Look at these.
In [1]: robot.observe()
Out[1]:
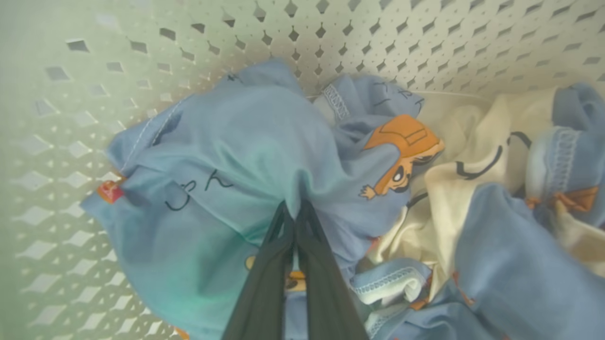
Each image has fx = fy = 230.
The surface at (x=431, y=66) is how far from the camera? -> 5.1 in
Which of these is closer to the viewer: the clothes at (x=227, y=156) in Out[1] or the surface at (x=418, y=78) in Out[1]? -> the clothes at (x=227, y=156) in Out[1]
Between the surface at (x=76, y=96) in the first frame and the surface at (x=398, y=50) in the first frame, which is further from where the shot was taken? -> the surface at (x=398, y=50) in the first frame
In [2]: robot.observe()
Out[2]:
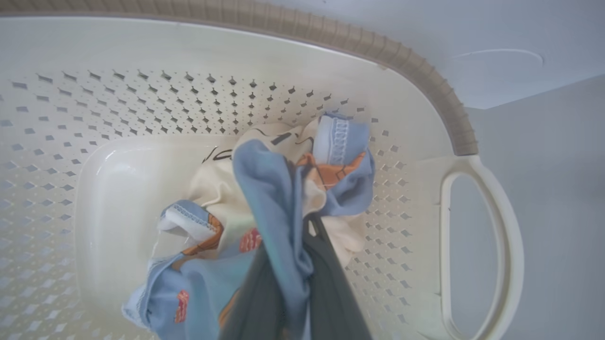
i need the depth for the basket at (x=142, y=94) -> 5.3 in
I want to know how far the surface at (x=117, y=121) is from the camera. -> 6.3 in
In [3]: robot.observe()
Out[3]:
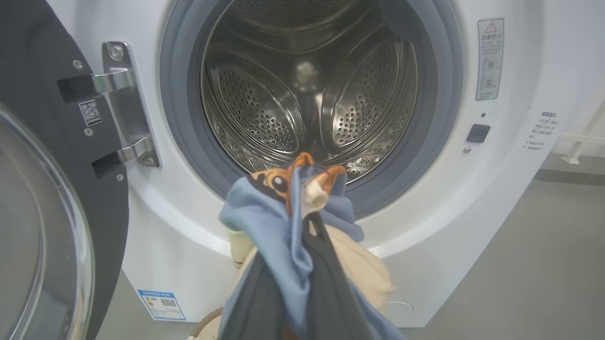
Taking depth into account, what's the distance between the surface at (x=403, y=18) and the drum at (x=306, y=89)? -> 12.5 in
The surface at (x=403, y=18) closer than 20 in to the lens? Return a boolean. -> true
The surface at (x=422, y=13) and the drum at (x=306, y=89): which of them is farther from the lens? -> the drum at (x=306, y=89)
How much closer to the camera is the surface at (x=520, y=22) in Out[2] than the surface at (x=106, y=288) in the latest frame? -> 4.9 in
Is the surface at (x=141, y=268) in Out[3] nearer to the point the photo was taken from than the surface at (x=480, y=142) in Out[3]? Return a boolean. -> false
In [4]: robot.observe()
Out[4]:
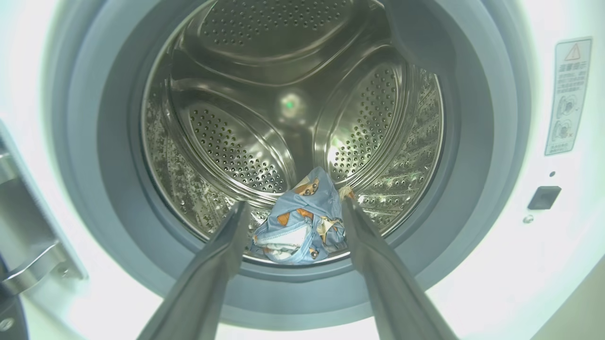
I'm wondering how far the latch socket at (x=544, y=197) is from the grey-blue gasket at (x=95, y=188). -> 13.5 in
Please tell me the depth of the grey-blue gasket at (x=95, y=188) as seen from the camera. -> 5.8 in
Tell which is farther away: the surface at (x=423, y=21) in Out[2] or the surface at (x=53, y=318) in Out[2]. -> the surface at (x=53, y=318) in Out[2]
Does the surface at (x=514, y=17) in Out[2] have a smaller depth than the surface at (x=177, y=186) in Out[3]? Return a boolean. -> true
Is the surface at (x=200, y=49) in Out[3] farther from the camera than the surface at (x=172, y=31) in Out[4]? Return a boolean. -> true
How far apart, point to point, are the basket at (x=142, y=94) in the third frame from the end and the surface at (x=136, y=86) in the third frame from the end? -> 0.4 in
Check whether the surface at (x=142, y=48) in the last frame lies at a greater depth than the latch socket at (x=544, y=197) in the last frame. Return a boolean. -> false
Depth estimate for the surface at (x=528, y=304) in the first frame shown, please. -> 3.0 in
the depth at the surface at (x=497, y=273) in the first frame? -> 3.3 in
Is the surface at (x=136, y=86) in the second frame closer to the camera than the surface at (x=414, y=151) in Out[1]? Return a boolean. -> false
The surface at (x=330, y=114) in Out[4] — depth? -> 17.9 in
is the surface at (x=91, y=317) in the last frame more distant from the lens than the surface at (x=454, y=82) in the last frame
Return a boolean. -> true
